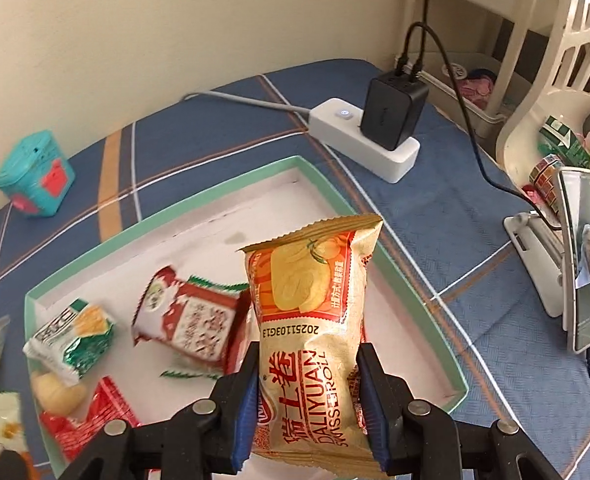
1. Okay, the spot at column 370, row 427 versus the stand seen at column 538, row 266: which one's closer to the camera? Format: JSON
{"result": "spot at column 370, row 427"}
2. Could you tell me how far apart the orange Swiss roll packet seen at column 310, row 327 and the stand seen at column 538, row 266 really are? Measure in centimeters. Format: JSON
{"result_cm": 26.1}
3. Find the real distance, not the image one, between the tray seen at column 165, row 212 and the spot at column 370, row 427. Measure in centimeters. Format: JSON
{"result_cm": 22.1}
